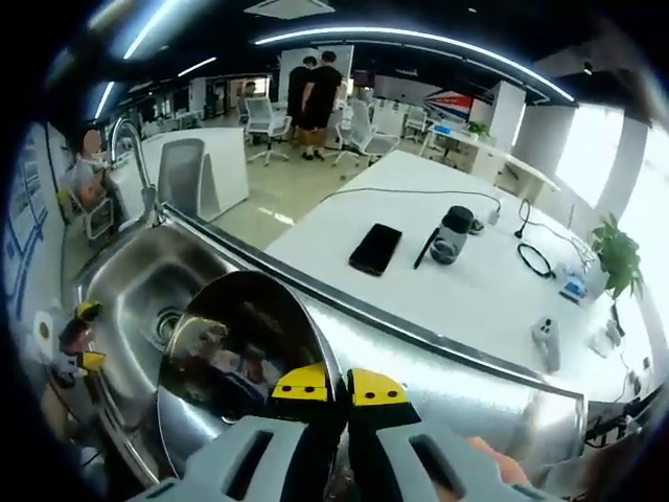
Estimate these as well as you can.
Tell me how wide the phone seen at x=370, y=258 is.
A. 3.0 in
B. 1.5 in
A.
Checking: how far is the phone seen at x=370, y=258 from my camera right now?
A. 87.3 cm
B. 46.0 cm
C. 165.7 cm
B.
